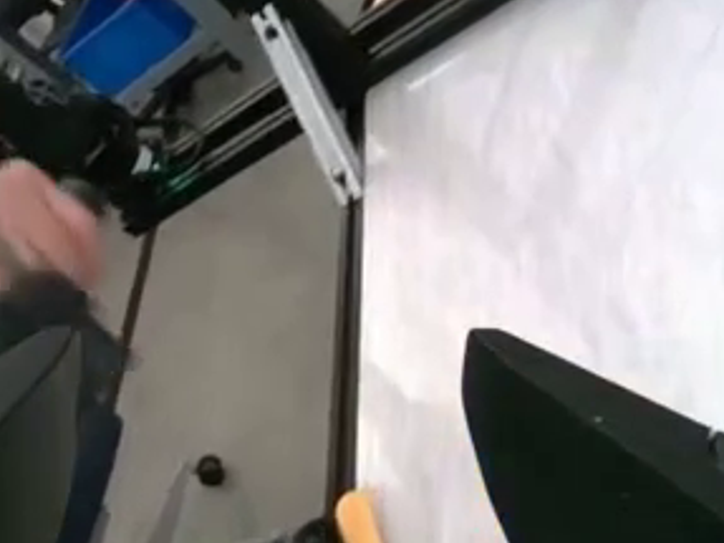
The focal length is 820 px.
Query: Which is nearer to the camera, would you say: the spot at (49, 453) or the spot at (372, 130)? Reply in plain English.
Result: Checking the spot at (49, 453) against the spot at (372, 130), the one with less depth is the spot at (49, 453).
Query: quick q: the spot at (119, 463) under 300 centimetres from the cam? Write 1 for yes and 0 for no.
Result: 1
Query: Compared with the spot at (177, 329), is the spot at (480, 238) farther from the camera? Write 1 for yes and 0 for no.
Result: 0
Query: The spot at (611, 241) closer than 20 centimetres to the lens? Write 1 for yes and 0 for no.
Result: 0
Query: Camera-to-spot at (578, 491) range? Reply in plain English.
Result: Along the camera's viewing axis, the spot at (578, 491) is 8.6 centimetres out.
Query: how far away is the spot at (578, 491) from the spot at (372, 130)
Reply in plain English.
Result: Straight-line distance, the spot at (372, 130) to the spot at (578, 491): 52.3 centimetres.
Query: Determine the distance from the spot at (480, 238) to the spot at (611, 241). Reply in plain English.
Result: The distance of the spot at (480, 238) from the spot at (611, 241) is about 7.6 centimetres.
